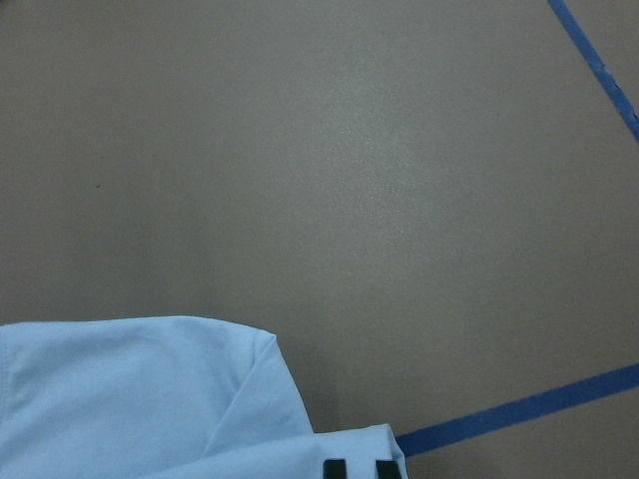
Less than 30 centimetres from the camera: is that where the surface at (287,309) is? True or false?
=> true
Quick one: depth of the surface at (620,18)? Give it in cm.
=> ~31.2 centimetres
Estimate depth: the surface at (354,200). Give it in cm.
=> ~27.1 centimetres
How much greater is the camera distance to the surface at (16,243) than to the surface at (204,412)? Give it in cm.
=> ~4.3 centimetres
